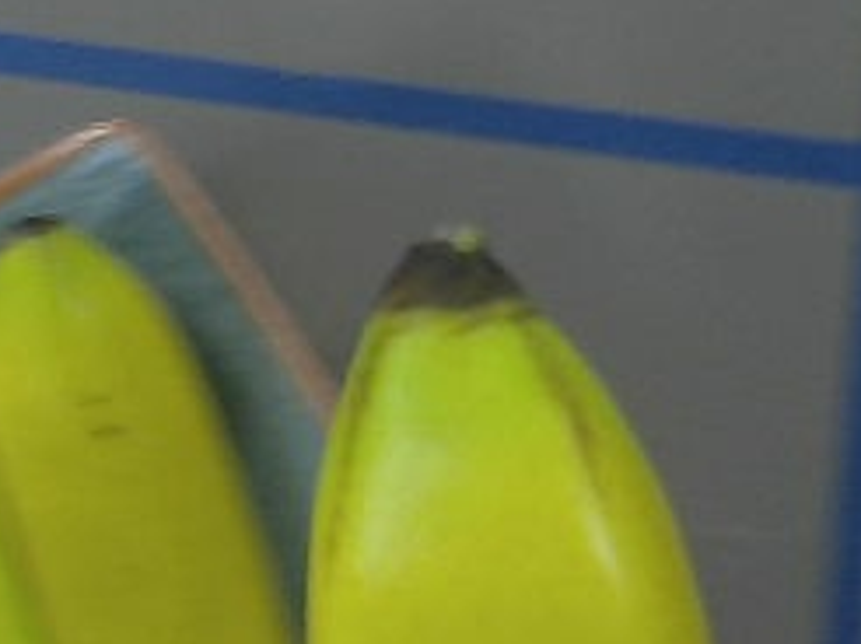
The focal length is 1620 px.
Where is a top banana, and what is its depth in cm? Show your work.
Position in the image: (117, 474)
Endpoints: (53, 643), (278, 590)
Apparent span = sqrt((278 - 53)^2 + (643 - 590)^2) = 231 px
Real span ≈ 4.3 cm
Depth = focal length * real span / apparent span = 1620 * 4.3 / 231 = 30.2 cm
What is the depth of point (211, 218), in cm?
37.5
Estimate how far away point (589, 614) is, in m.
0.136
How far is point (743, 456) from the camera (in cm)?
35.6
